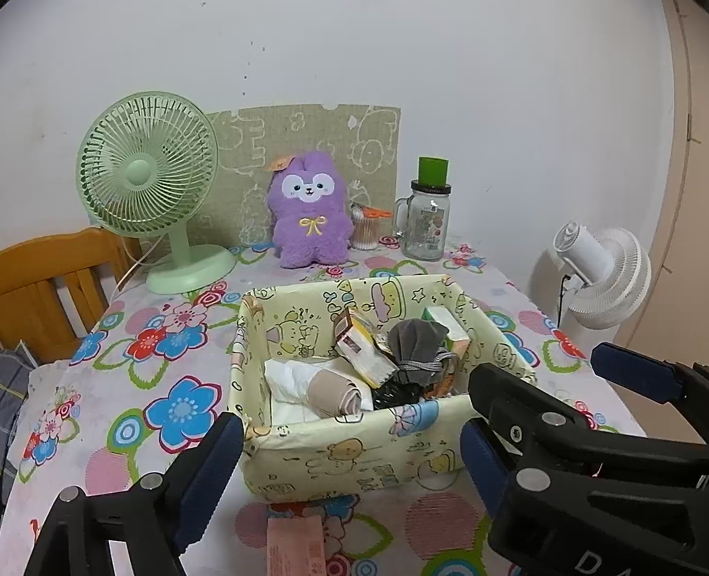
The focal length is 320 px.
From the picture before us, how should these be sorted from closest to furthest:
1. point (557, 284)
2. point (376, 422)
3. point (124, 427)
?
point (376, 422) → point (124, 427) → point (557, 284)

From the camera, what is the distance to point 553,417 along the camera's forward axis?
67 millimetres

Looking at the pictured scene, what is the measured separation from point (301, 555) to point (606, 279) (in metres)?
0.83

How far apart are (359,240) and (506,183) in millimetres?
399

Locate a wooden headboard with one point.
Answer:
(30,290)

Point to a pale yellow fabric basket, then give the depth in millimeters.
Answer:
(347, 453), 160 millimeters

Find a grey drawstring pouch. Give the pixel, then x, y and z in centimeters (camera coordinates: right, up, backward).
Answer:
(417, 344), at (4.8, -4.2, -23.5)

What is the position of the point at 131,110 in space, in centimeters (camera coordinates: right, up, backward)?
(-28.4, 24.6, -29.4)

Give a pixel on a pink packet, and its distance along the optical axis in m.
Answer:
(298,573), 0.138 m

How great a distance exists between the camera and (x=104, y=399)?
0.26 meters

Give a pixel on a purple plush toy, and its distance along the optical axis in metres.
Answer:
(311, 212), 0.521 metres

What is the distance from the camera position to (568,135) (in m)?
0.64

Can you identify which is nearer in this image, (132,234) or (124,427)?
(124,427)

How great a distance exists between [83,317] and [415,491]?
32.63 inches

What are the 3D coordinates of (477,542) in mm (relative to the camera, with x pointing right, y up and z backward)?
(91, -179, -162)

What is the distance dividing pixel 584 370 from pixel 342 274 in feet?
1.28

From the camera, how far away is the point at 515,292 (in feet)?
1.62

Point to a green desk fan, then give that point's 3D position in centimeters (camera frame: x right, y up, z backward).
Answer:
[150, 186], at (-26.7, 14.5, -34.7)

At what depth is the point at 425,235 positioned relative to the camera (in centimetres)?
55.7

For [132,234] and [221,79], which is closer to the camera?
[132,234]

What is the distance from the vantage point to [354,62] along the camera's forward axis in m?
0.51

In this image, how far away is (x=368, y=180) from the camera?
0.64m

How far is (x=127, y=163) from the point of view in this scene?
31.7 centimetres
